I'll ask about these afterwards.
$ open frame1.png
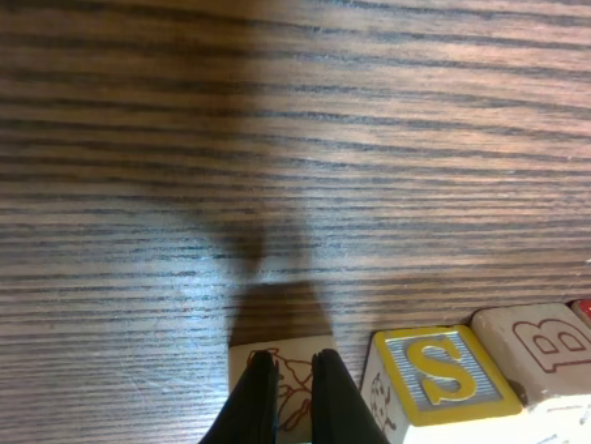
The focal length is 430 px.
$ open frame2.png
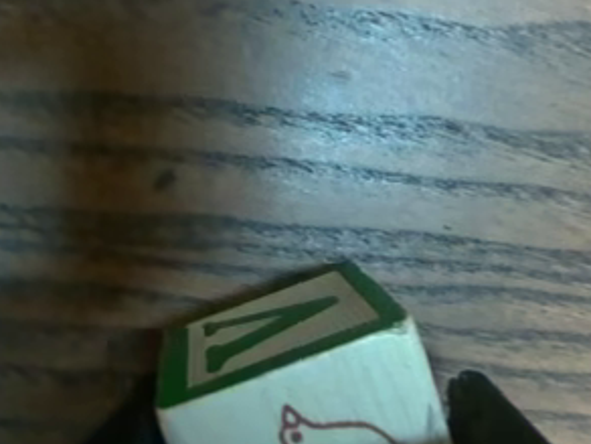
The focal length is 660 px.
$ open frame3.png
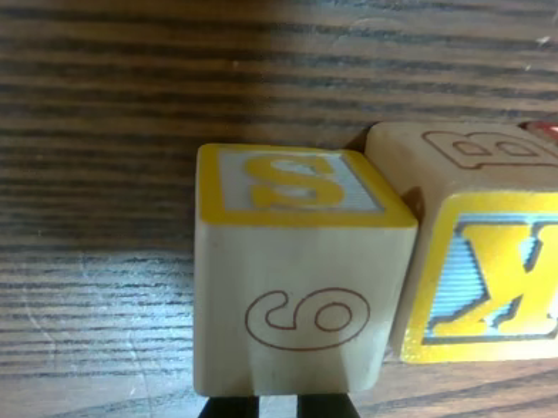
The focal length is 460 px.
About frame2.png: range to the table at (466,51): 10.0 cm.
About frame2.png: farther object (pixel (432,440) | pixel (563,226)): Pixel (563,226).
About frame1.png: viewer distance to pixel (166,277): 9.9 cm.
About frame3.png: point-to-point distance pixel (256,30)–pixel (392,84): 2.5 cm.
